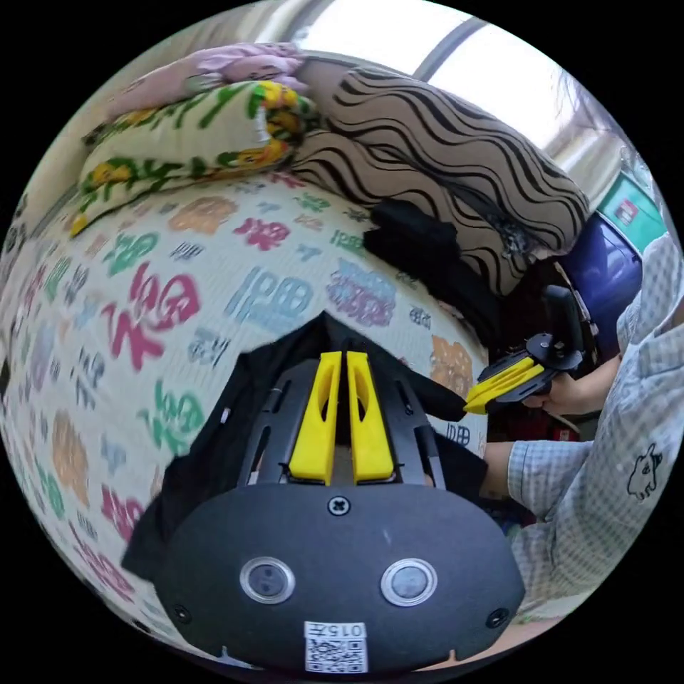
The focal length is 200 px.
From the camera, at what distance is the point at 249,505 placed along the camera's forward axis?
0.144ft

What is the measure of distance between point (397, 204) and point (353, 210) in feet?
0.639

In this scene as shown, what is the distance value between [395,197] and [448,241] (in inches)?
12.95

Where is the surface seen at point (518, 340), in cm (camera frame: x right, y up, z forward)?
(72.4, 3.4, 64.4)

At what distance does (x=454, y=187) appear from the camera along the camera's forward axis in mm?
554

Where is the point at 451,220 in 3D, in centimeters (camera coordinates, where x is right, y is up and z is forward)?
(42.0, 50.5, 62.3)

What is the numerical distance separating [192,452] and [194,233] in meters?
0.507

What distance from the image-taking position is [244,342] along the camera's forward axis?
33.6 centimetres

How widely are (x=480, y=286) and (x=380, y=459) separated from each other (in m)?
0.748

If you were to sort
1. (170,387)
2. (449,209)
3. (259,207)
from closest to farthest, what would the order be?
(170,387), (259,207), (449,209)

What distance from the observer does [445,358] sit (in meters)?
0.512

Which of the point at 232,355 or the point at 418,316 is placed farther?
the point at 418,316

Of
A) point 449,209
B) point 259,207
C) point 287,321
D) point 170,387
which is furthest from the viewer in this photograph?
point 449,209

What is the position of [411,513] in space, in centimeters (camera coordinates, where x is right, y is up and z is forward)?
(1.9, -4.6, 4.3)

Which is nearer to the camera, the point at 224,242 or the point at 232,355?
the point at 232,355

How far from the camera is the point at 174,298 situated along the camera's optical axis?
0.308m

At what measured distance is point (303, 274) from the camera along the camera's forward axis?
442 mm

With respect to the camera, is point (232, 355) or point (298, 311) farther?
point (298, 311)

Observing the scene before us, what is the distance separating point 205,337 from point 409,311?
48.9 centimetres

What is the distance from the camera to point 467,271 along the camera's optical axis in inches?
23.63

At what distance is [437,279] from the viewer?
57.0 centimetres

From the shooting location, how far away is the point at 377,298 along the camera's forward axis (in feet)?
1.637

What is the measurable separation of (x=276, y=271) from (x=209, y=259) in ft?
0.545
